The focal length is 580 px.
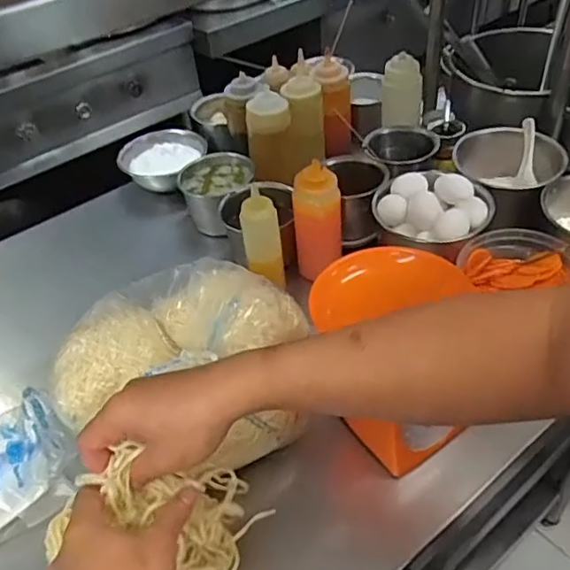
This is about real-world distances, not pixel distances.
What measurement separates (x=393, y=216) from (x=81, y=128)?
137.2cm

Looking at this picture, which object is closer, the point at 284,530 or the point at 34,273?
the point at 284,530

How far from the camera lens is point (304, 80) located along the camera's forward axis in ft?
3.149

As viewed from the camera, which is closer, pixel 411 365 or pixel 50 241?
pixel 411 365

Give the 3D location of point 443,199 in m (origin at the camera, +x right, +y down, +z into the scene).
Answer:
(0.223, -0.120, 0.809)

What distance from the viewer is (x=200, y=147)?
1062 millimetres

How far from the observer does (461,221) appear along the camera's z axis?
753 mm

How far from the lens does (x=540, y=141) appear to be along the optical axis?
0.908m

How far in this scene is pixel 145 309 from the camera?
736 mm

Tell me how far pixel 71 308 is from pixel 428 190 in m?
0.685

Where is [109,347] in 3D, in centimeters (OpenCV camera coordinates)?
(-20.0, 7.1, 65.9)

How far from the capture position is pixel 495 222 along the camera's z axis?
74.7cm

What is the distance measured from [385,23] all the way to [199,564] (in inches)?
94.15

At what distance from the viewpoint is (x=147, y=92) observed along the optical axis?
1954 mm

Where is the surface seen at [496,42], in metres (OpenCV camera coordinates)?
(0.438, -0.501, 1.194)

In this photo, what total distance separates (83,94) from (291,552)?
1.574m

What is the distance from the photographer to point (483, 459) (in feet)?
1.985

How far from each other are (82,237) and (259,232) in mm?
435

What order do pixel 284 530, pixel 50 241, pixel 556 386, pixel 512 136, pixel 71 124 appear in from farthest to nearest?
pixel 71 124 → pixel 50 241 → pixel 512 136 → pixel 284 530 → pixel 556 386

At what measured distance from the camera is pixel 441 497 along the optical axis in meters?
0.614

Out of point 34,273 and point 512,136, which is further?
point 34,273

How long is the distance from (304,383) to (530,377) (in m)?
0.150

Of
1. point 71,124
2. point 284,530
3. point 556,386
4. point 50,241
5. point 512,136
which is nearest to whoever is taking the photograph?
point 556,386
